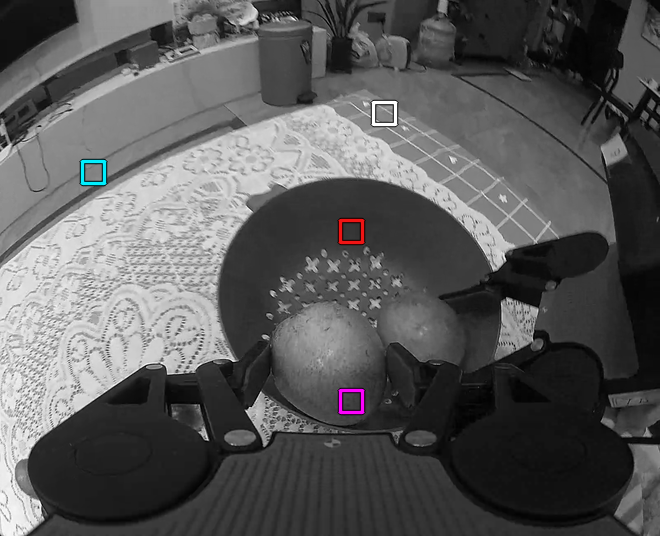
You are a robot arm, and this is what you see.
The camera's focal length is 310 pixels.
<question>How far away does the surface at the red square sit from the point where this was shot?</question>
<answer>Around 285 mm.</answer>
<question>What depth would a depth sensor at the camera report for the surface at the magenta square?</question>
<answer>Around 132 mm.</answer>
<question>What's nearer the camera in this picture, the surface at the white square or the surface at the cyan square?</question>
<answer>The surface at the white square.</answer>
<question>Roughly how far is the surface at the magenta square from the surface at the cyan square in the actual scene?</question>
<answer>Around 1497 mm.</answer>
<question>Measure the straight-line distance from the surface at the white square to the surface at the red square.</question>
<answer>Around 328 mm.</answer>
